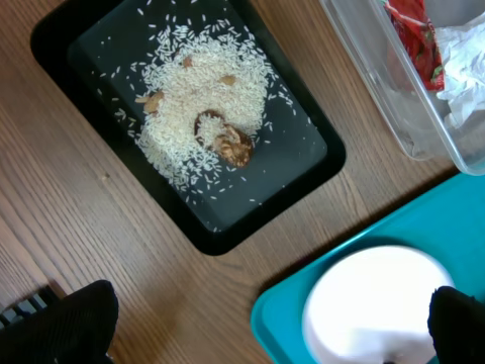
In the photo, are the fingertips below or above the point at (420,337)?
Above
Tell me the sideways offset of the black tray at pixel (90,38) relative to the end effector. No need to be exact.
Left by 7in
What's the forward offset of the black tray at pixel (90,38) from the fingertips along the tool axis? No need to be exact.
11in
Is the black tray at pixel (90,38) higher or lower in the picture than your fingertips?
Higher
